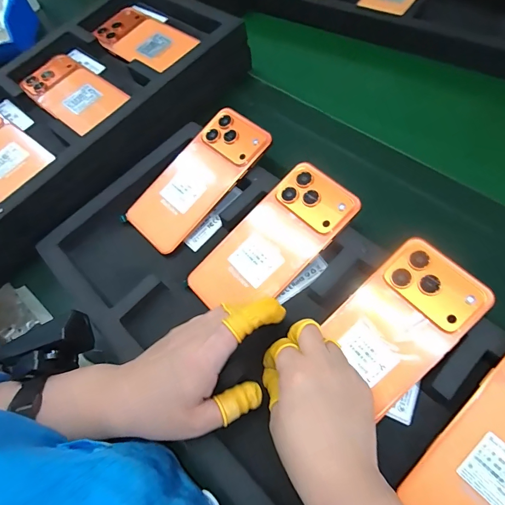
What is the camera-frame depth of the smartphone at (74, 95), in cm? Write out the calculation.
Edges: (38, 68), (107, 117)
Actual span across the line of sight: about 10.7 cm
Span in the image = sqrt((107 - 38)^2 + (117 - 68)^2) = 85 px
Focal length: about 360 px
Depth = focal length * actual span / span in the image = 360 * 10.7 / 85 = 45.3 cm
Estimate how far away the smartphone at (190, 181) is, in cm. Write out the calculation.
Edges: (252, 122), (145, 238)
Actual span across the line of sight: about 16.6 cm
Span in the image = sqrt((252 - 145)^2 + (238 - 122)^2) = 158 px
Depth = focal length * actual span / span in the image = 360 * 16.6 / 158 = 37.8 cm
